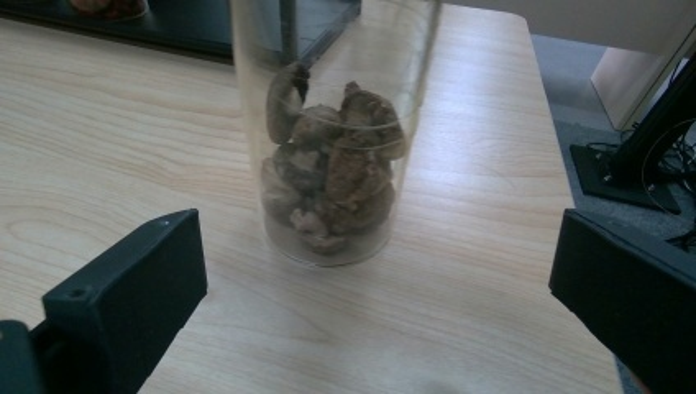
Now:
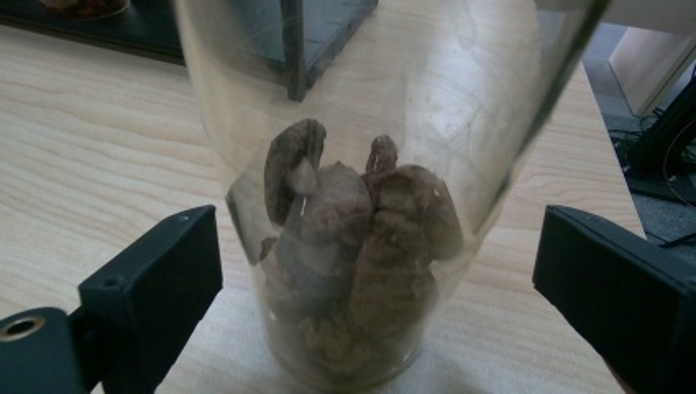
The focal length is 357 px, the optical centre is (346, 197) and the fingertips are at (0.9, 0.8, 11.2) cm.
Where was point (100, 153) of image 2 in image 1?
[130, 119]
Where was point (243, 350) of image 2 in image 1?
[247, 245]
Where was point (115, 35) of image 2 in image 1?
[138, 33]
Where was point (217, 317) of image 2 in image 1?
[225, 224]
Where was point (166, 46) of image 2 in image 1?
[182, 41]
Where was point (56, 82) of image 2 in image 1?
[89, 69]
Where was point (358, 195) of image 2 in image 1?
[332, 114]
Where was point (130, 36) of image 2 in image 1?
[151, 34]
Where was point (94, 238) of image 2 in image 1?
[128, 175]
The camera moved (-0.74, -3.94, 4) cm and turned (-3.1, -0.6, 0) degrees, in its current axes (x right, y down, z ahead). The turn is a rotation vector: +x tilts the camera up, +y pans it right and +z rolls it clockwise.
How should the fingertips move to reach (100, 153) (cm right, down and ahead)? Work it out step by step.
Match in image 1: (130, 119)
Lens distortion: small
Without the rotation = (130, 119) rotated by (3.1, 0.6, 0) degrees = (132, 99)
Shift in y = 99 - 153 = -54 px
Pixels from centre = 99 - 197 = -98 px
Depth = (focal length * move down - pixels from centre * move ahead) / shift = (357 * (-3.94) - (-98) * 4) / (-54) = (-1406.58 - (-392)) / (-54) = -1014.58 / (-54) = 18.8 cm
Right of the camera = (x - centre x) * depth / focal length = (100 - 346) * 18.8 / 357 = -13.0 cm
Down from the camera = (y - centre y) * depth / focal length = (153 - 197) * 18.8 / 357 = -2.3 cm
From the fingertips = (right, down, depth) - fingertips = (-13.0, -2.3, 18.8) - (0.9, 0.8, 11.2) = (-13.9, -3.1, 7.6) cm
Would closing now pinch that exact spot? no
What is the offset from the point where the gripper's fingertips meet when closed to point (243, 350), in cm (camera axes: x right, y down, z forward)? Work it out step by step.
Match in image 1: (247, 245)
Lens distortion: small
Without the rotation = (247, 245) rotated by (3.1, 0.6, 0) degrees = (252, 225)
Shift in y = 225 - 350 = -125 px
Pixels from centre = 225 - 197 = 28 px
Depth = (focal length * move down - pixels from centre * move ahead) / shift = (357 * (-3.94) - 28 * 4) / (-125) = (-1406.58 - 112) / (-125) = -1518.58 / (-125) = 12.1 cm
Right of the camera = (x - centre x) * depth / focal length = (243 - 346) * 12.1 / 357 = -3.5 cm
Down from the camera = (y - centre y) * depth / focal length = (350 - 197) * 12.1 / 357 = 5.2 cm
From the fingertips = (right, down, depth) - fingertips = (-3.5, 5.2, 12.1) - (0.9, 0.8, 11.2) = (-4.4, 4.4, 0.9) cm
Would closing now pinch that exact spot? no
